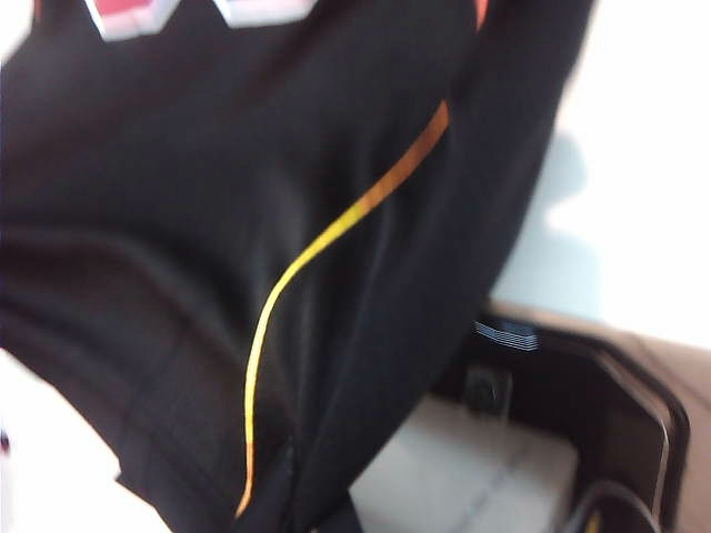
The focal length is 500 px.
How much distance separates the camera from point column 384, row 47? 22.4 cm
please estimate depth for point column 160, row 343 29.1 cm
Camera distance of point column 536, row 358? 19.9 cm
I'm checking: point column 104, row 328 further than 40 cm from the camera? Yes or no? No
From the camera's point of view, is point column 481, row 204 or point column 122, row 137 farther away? Point column 122, row 137
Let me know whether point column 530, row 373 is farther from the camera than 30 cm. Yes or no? No
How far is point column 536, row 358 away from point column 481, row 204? 6.4 cm
